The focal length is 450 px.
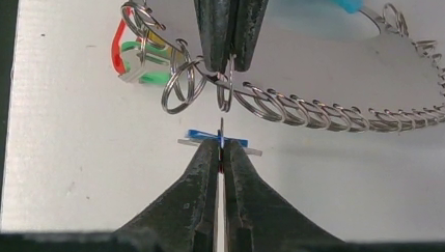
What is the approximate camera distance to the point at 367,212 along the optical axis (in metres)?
0.258

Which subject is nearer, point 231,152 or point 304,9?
point 231,152

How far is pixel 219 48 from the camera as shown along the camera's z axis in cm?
13.2

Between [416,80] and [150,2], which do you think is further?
[416,80]

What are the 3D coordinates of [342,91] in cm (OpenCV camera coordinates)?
(4.9, -1.4, 18.2)

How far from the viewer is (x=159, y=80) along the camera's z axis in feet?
0.793

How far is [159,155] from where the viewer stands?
24.4 centimetres

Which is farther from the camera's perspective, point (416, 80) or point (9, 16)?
point (9, 16)

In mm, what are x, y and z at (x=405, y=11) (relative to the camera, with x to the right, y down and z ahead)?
(113, -71, 269)

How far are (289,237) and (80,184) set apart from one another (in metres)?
0.185

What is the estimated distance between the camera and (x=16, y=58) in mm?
237

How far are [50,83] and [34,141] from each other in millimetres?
32

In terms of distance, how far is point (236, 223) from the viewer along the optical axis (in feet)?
0.271

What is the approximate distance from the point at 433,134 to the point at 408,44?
5.8 cm

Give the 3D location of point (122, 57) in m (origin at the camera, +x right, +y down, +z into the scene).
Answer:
(-0.054, -0.037, 0.238)

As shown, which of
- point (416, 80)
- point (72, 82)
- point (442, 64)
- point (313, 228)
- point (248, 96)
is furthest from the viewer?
point (442, 64)

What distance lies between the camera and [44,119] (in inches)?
9.34

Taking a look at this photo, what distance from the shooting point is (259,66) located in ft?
0.573

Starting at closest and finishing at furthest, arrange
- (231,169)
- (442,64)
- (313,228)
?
(313,228) → (231,169) → (442,64)

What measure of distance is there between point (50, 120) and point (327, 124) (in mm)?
148

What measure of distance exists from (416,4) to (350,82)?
11.9 centimetres

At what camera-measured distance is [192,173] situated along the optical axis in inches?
4.37

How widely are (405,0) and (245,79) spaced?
16.1cm
